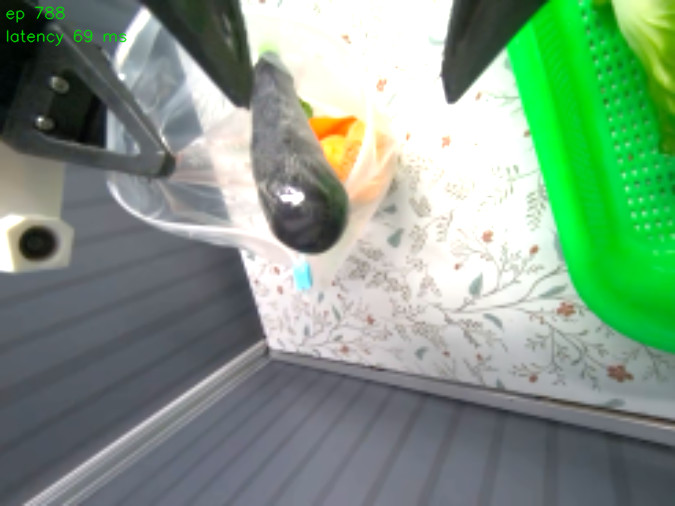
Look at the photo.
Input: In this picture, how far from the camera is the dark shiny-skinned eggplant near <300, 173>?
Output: Depth: 0.127 m.
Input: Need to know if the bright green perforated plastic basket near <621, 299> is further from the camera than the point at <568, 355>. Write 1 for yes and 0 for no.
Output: 0
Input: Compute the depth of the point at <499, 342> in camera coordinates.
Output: It's 0.348 m away.
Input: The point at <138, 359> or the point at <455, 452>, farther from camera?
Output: That would be the point at <138, 359>.
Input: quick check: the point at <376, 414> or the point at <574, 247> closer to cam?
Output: The point at <574, 247>, by the look of it.
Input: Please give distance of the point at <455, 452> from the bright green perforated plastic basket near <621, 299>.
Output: Roughly 0.260 m in a straight line.
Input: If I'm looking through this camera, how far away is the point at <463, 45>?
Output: Estimated at 0.075 m.
